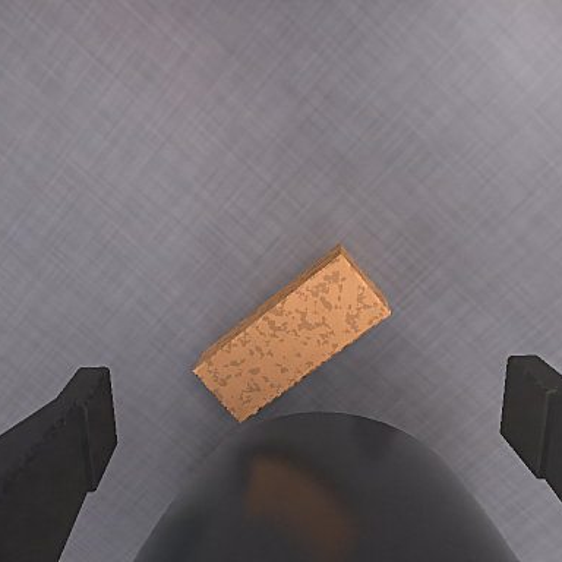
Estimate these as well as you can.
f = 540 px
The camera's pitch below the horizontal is 75 deg.
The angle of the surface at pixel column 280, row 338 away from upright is 90 deg.
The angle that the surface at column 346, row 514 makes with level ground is 87 deg.
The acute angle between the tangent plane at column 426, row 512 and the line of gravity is 5 deg.
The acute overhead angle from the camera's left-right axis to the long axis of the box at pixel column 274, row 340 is 40 deg.
